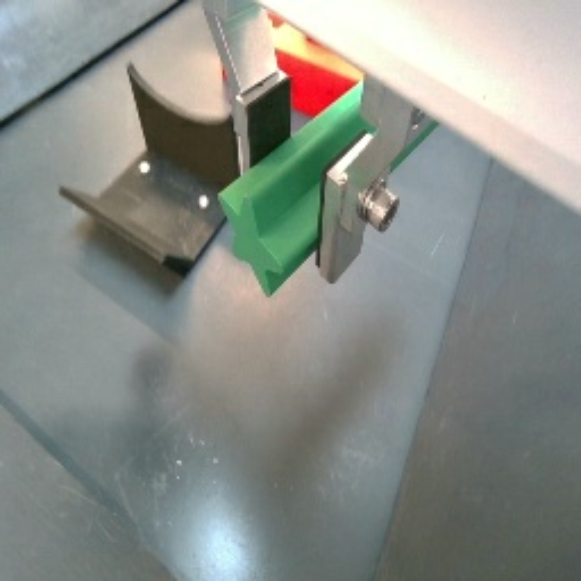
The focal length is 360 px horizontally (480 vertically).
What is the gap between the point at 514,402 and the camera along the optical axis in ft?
0.661

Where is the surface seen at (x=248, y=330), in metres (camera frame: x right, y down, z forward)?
(-0.028, 0.024, 0.284)

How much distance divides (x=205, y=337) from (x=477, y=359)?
0.650ft

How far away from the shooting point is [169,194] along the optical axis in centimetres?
34.6

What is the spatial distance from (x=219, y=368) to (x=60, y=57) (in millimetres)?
395

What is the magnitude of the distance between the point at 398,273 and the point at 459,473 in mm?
144

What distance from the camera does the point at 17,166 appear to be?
37.4 centimetres

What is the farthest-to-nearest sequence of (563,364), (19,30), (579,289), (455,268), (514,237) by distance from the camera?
(19,30) → (455,268) → (514,237) → (579,289) → (563,364)

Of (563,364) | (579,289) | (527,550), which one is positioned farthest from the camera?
(579,289)

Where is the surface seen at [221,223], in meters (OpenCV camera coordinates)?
(-0.059, -0.047, 0.332)

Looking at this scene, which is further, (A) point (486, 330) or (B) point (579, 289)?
(A) point (486, 330)

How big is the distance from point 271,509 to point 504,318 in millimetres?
184

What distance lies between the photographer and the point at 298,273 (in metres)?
0.311

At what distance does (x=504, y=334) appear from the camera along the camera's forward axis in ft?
0.768

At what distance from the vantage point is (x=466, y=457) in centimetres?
20.2

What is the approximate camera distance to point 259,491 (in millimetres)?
228

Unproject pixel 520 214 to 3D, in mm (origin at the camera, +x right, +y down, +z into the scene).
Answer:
(199, -48, 294)

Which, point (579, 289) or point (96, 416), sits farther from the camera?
point (96, 416)

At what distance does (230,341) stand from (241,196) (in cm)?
16.3

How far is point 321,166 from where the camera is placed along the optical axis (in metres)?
0.142

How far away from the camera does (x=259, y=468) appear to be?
235 millimetres

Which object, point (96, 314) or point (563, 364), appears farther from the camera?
point (96, 314)

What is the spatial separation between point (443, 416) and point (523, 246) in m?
0.125
